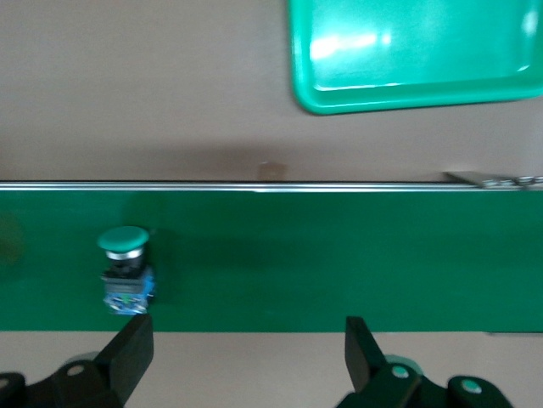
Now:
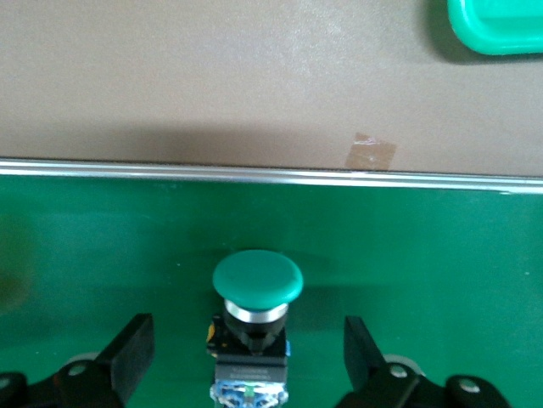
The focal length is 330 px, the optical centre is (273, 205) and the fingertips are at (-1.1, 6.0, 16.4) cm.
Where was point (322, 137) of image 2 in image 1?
[239, 161]
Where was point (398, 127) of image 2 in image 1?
[286, 154]
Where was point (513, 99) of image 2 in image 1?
[355, 136]
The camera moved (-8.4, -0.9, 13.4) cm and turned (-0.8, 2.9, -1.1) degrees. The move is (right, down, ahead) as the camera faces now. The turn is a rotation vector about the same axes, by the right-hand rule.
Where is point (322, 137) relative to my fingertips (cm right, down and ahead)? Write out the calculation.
In image 1: (239, 161)
Lens distortion: small
Without the rotation = (239, 161) rotated by (0.8, -2.9, 1.1) degrees = (223, 155)
Parallax in x = 223 − 322 = -99 px
Pixels from centre = 223 − 273 = -50 px
Depth = (focal length × move right − pixels from centre × move ahead) ÷ parallax = (330 × (-8.4) − (-50) × 13.4) ÷ (-99) = (-2772 − (-670)) ÷ (-99) = -2102 ÷ (-99) = 21.2 cm
Right of the camera = (x − centre x) × depth ÷ focal length = (322 − 273) × 21.2 ÷ 330 = 3.1 cm
Down from the camera = (y − centre y) × depth ÷ focal length = (137 − 205) × 21.2 ÷ 330 = -4.4 cm
From the fingertips = (right, down, depth) − fingertips = (3.1, -4.4, 21.2) − (-1.1, 6.0, 16.4) = (4.2, -10.4, 4.8) cm
If I closed now, would that point be between the fingertips? no
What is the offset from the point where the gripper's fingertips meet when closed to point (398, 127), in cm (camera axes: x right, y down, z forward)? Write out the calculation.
In image 1: (286, 154)
Lens distortion: small
Without the rotation = (286, 154) rotated by (0.8, -2.9, 1.1) degrees = (270, 149)
Parallax in x = 270 − 398 = -128 px
Pixels from centre = 270 − 273 = -3 px
Depth = (focal length × move right − pixels from centre × move ahead) ÷ parallax = (330 × (-8.4) − (-3) × 13.4) ÷ (-128) = (-2772 − (-40.2)) ÷ (-128) = -2731.8 ÷ (-128) = 21.3 cm
Right of the camera = (x − centre x) × depth ÷ focal length = (398 − 273) × 21.3 ÷ 330 = 8.1 cm
Down from the camera = (y − centre y) × depth ÷ focal length = (127 − 205) × 21.3 ÷ 330 = -5.0 cm
From the fingertips = (right, down, depth) − fingertips = (8.1, -5.0, 21.3) − (-1.1, 6.0, 16.4) = (9.2, -11.0, 4.9) cm
If I closed now, would that point be between the fingertips? no
